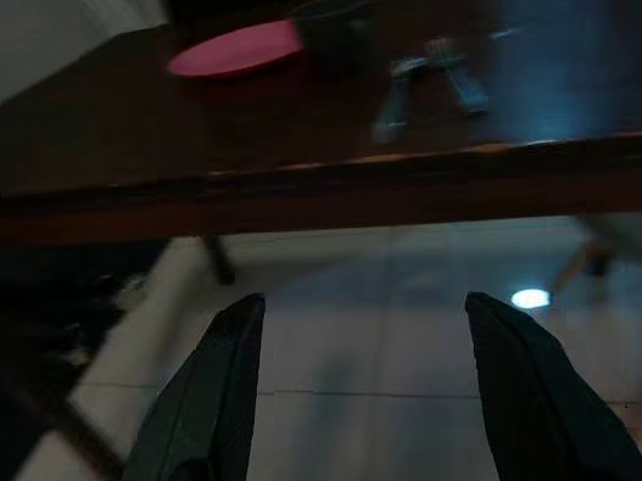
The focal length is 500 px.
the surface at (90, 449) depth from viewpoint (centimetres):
81.8
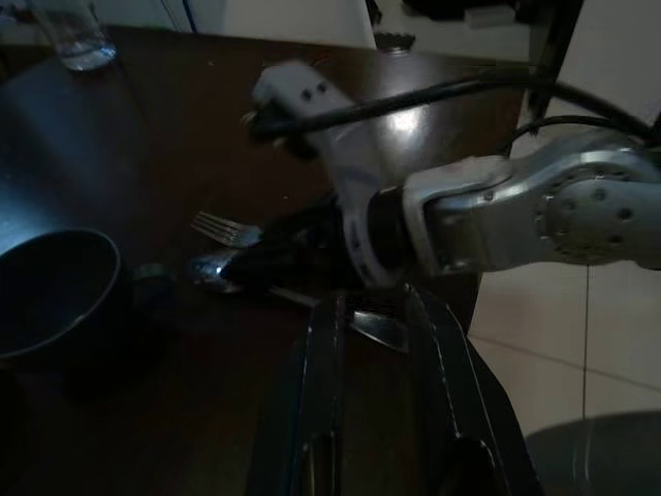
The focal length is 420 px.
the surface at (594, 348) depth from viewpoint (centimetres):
103.1
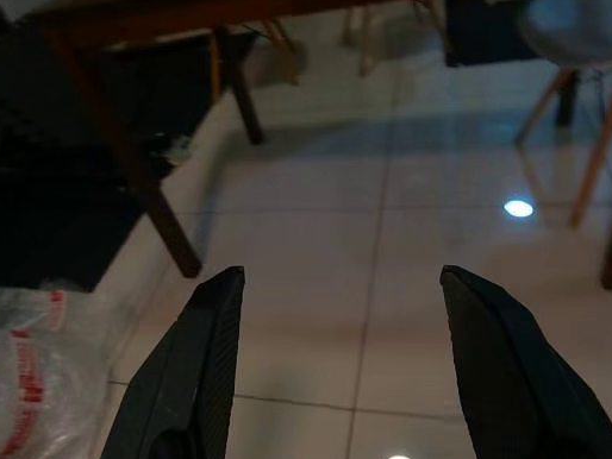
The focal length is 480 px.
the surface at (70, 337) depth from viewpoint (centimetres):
107.0
